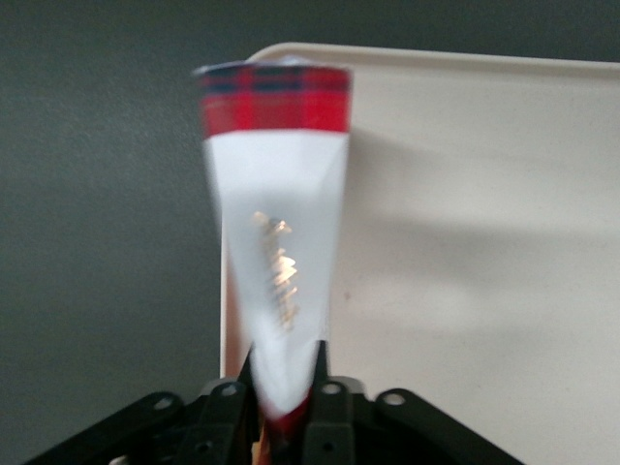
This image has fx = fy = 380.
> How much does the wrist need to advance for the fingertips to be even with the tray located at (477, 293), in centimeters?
5.6
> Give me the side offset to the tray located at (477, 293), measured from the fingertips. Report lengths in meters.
right 0.108
